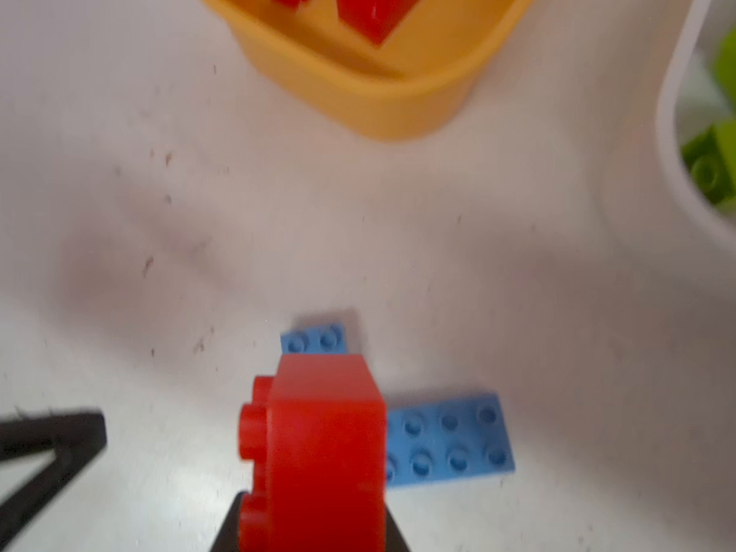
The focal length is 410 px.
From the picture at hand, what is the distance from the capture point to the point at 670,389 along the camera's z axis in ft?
0.695

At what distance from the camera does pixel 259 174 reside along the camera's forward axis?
235 millimetres

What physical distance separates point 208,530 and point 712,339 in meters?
0.258

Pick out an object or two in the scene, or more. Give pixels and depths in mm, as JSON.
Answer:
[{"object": "counter", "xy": [57, 141], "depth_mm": 244}, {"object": "orange tub", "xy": [370, 103], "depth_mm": 186}, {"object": "red brick", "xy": [323, 424], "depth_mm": 61}]

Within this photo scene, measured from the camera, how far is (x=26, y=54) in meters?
0.256

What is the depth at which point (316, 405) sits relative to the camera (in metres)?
0.061

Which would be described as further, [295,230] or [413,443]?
[295,230]

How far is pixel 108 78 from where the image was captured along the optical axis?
25.0 cm

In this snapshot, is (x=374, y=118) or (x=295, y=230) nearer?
(x=374, y=118)

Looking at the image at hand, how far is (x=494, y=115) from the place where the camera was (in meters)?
0.237

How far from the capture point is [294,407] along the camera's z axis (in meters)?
0.060

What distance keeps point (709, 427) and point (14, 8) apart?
483mm

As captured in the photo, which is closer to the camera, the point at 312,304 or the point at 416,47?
the point at 312,304

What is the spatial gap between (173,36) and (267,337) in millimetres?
198

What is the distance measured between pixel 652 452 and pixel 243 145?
0.253 meters

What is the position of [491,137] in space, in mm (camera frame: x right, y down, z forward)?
(64, -70, 235)

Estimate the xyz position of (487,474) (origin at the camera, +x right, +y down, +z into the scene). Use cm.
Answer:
(5.0, 8.1, 18.7)

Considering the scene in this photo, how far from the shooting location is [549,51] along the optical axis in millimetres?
242
